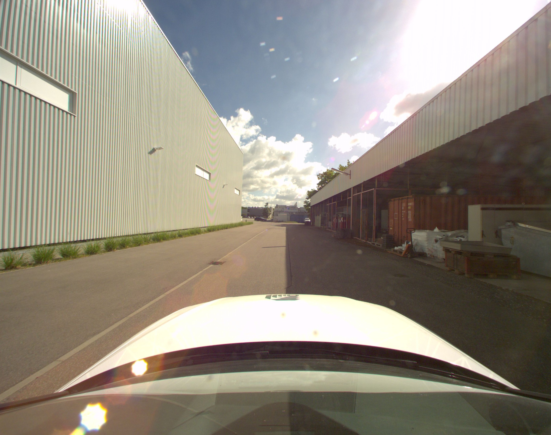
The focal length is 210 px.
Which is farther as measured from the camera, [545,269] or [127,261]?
[127,261]

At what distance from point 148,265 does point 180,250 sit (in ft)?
9.24

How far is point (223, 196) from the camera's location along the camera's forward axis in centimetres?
3037

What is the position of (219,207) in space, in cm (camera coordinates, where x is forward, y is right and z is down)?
(2866, -835, -119)

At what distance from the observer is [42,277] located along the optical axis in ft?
15.6

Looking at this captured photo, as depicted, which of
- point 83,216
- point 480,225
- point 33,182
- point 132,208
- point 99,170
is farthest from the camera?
point 132,208

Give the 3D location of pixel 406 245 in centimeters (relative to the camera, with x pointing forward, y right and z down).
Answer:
(805, 498, 112)

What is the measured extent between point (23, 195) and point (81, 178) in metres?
2.22

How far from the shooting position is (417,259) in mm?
7570

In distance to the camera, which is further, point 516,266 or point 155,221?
point 155,221

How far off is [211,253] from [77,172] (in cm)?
698

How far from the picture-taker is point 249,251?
31.3 ft

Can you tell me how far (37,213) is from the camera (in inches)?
305

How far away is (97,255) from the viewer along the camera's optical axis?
290 inches

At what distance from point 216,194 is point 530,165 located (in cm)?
2746

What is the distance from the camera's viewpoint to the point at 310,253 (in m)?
8.89

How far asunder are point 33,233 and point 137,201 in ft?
18.0

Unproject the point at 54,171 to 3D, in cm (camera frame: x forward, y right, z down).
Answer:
(825, -900, -175)

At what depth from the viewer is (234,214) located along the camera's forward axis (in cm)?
3736

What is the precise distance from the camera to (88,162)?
31.7 ft

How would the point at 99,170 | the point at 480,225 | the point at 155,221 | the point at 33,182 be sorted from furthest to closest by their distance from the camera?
the point at 155,221 → the point at 99,170 → the point at 33,182 → the point at 480,225

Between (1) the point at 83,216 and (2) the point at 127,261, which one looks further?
(1) the point at 83,216

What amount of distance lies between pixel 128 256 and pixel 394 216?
486 inches
